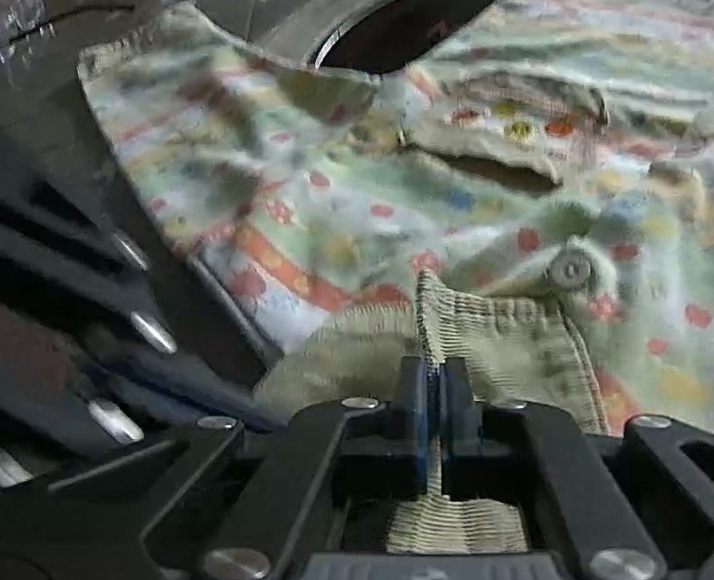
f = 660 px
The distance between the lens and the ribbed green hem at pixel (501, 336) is 192 mm.
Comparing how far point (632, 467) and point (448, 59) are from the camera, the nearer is point (632, 467).
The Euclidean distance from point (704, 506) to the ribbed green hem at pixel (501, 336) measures 129 mm.
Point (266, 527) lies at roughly 67 mm from the camera.
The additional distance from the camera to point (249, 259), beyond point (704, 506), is 179 mm.
